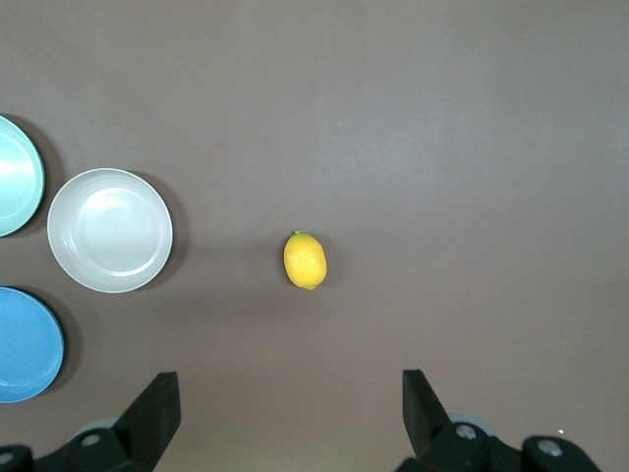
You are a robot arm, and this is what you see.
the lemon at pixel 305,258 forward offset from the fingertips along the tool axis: 15.6 in
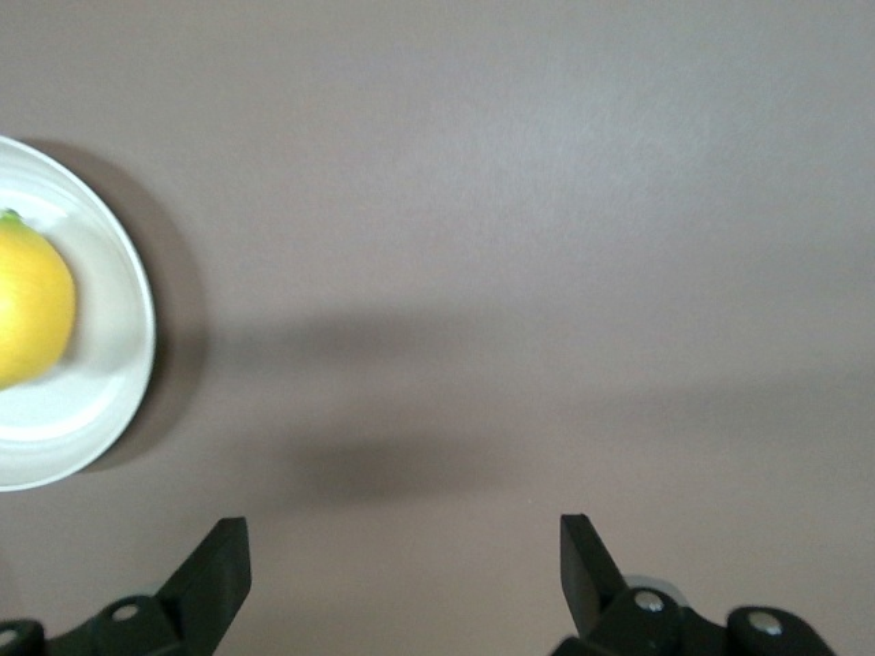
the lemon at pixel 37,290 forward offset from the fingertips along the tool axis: 4.3 in
